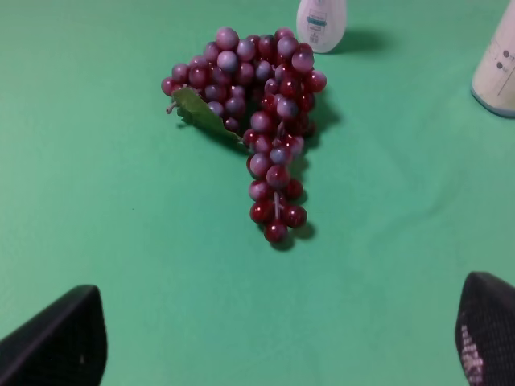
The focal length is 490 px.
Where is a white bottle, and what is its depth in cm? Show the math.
Pixel: (320, 18)
Endpoints: (296, 26), (345, 26)
Size in pixels = 345 - 296 = 49 px
True size ≈ 4.5 cm
Distance = focal length · true size / size in pixels = 490 · 4.5 / 49 = 45.0 cm
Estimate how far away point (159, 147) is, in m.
0.397
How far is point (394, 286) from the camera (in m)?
0.325
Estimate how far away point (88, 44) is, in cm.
47.0
